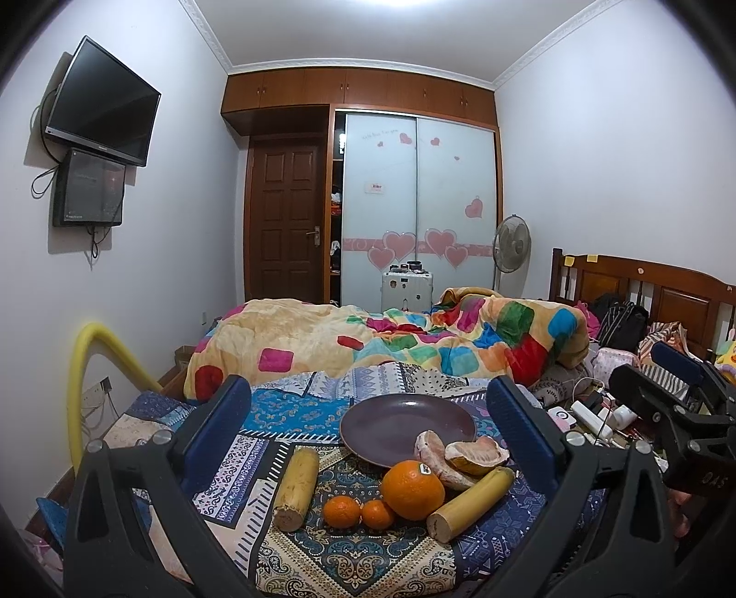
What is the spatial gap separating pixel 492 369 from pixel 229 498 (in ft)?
2.297

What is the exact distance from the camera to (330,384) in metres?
0.648

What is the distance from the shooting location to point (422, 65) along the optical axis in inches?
75.19

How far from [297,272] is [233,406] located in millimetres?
2811

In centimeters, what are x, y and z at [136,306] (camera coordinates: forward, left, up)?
(112.0, 122.7, -4.9)

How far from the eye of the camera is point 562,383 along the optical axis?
28.09 inches

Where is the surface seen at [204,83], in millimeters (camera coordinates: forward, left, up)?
(1429, 1281, 1660)

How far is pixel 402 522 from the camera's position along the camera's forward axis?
0.703 feet

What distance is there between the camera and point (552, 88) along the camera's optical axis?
1272 mm

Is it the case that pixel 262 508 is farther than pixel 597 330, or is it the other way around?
pixel 597 330

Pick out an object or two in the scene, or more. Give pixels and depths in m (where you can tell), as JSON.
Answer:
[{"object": "dark purple plate", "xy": [407, 426], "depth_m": 0.394}, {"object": "yellow foam tube", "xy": [75, 383]}, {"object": "colourful quilt", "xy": [391, 341]}, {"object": "wooden headboard", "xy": [644, 295]}]

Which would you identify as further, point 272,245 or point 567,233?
point 272,245

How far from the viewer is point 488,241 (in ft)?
7.648

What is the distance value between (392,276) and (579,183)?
4.764 feet

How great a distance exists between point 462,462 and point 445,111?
2.654 meters

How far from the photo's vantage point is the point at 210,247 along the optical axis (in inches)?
82.64

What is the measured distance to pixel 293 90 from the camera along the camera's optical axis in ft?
6.297

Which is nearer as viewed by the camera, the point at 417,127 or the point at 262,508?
the point at 262,508
